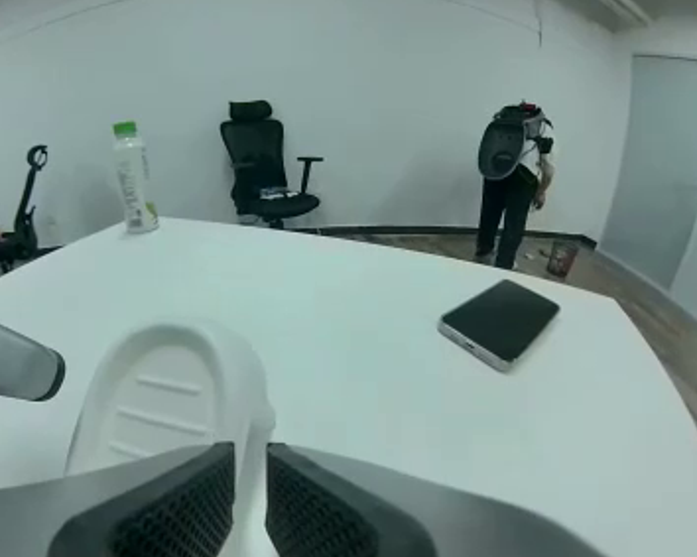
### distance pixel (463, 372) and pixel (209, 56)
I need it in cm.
257.5 cm.

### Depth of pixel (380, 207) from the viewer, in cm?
281.7 cm.

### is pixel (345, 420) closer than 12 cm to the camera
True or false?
False.

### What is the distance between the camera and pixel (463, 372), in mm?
251 mm.

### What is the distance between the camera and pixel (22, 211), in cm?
118.8 cm.

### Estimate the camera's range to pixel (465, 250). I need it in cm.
282.8 cm.

